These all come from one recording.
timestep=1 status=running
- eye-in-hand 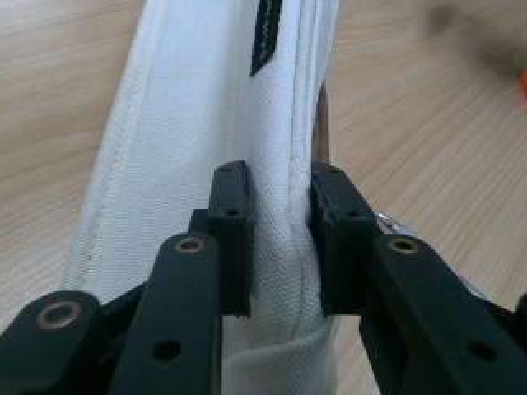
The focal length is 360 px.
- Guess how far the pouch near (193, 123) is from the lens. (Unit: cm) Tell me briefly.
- Maybe 18.0 cm.
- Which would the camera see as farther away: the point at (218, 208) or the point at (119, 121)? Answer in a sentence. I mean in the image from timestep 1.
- It's the point at (119, 121).
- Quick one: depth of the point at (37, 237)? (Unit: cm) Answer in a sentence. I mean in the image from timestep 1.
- I'd estimate 14.0 cm.
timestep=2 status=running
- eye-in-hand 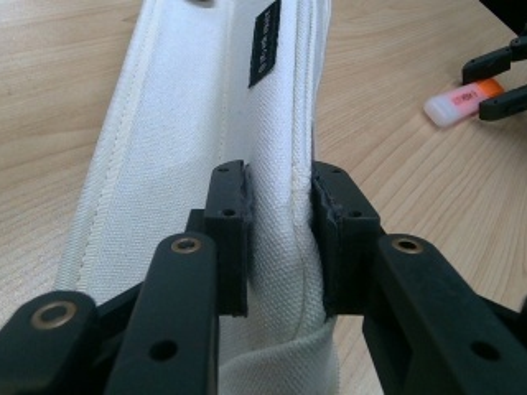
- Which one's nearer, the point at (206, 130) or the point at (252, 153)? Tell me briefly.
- Going with the point at (252, 153).
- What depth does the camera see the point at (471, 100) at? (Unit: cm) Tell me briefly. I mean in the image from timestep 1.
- Estimated at 29.1 cm.
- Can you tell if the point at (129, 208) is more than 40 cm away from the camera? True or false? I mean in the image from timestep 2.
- False.
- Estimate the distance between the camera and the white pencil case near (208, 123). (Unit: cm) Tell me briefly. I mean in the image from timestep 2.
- Estimated at 18.9 cm.
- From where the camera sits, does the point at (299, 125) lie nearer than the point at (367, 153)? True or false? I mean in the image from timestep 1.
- True.
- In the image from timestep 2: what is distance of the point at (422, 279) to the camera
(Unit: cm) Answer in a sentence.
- The camera is 6.5 cm from the point at (422, 279).
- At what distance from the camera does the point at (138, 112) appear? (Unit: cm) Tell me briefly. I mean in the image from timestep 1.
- Roughly 17.7 cm.
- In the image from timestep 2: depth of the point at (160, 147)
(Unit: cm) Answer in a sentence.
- The camera is 17.5 cm from the point at (160, 147).
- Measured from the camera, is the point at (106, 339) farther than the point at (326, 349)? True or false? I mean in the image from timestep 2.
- False.
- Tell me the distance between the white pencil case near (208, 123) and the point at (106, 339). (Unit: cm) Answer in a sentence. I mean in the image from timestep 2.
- I'd say 14.1 cm.
